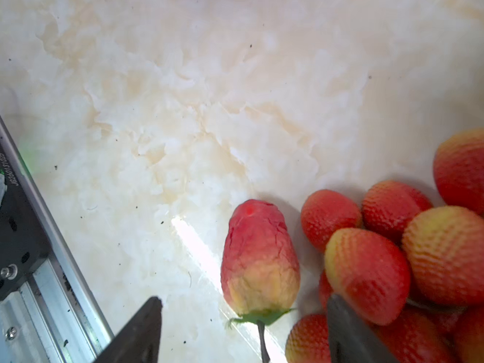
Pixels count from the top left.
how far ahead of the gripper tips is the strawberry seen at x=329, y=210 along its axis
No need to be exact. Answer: About 57 mm along the axis.
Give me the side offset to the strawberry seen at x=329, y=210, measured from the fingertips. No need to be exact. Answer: Close to 52 mm to the right.
